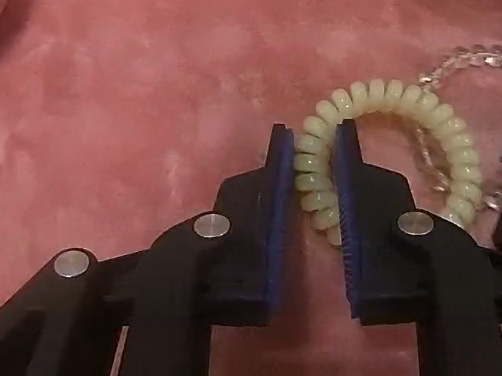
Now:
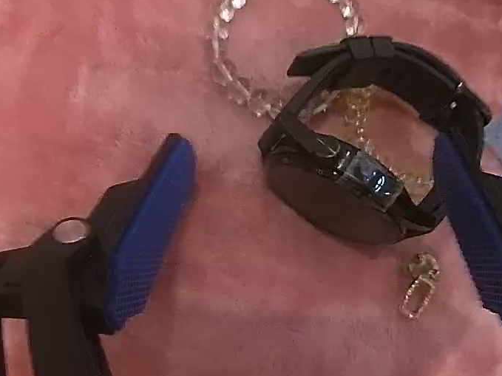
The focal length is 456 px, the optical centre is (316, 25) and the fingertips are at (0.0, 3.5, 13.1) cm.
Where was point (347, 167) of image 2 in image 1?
out of view
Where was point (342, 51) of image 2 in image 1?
out of view
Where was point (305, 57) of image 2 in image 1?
out of view
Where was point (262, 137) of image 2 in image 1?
[495, 230]
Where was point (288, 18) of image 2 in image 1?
[479, 102]
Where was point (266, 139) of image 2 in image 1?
out of view
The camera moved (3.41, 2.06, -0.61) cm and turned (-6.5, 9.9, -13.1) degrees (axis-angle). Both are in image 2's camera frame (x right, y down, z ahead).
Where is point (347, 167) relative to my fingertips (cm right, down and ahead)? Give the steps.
Match in image 1: out of view, so can't triangulate
Depth ≈ 10.9 cm
Right of the camera = (x − centre x) × depth ÷ focal length = (347 − 316) × 10.9 ÷ 456 = 0.7 cm
Down from the camera = (y − centre y) × depth ÷ focal length = (167 − 25) × 10.9 ÷ 456 = 3.4 cm
From the fingertips = (right, down, depth) − fingertips = (0.7, 3.4, 10.9) − (0.0, 3.5, 13.1) = (0.7, -0.1, -2.2) cm
Would closing now pinch that exact spot? yes
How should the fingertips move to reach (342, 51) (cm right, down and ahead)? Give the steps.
Match in image 1: out of view, so can't triangulate
Depth ≈ 13.8 cm
Right of the camera = (x − centre x) × depth ÷ focal length = (342 − 316) × 13.8 ÷ 456 = 0.8 cm
Down from the camera = (y − centre y) × depth ÷ focal length = (51 − 25) × 13.8 ÷ 456 = 0.8 cm
From the fingertips = (right, down, depth) − fingertips = (0.8, 0.8, 13.8) − (0.0, 3.5, 13.1) = (0.8, -2.7, 0.7) cm
Would closing now pinch that exact spot? no
